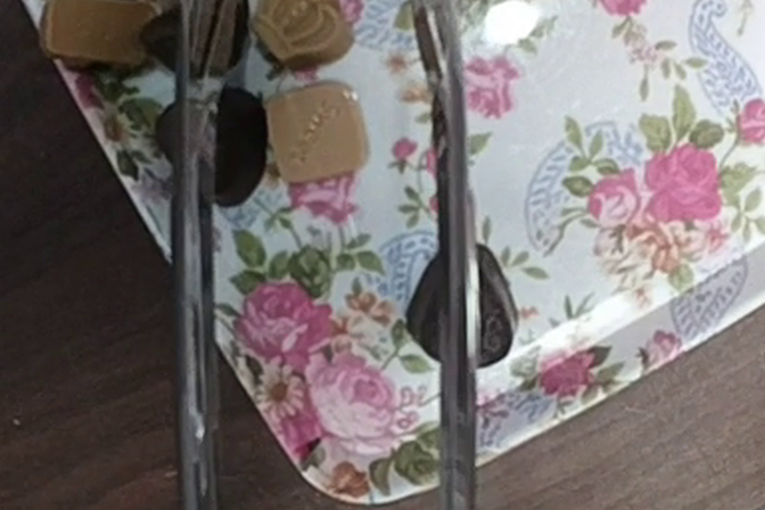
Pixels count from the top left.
1. How far does the tan square seen at x=320, y=143 sit from the tray seen at x=690, y=124?
[A] 18.1cm
[B] 31.0cm
[C] 10.5cm
[C] 10.5cm
2. What's the minimum gripper opening that fits around the tan square seen at x=320, y=143?
[A] 2.5cm
[B] 3.9cm
[A] 2.5cm
3. How far does the camera sit from the dark heart-shaped chocolate seen at x=495, y=302?
[A] 17.1cm
[B] 55.5cm
[C] 30.8cm
[A] 17.1cm
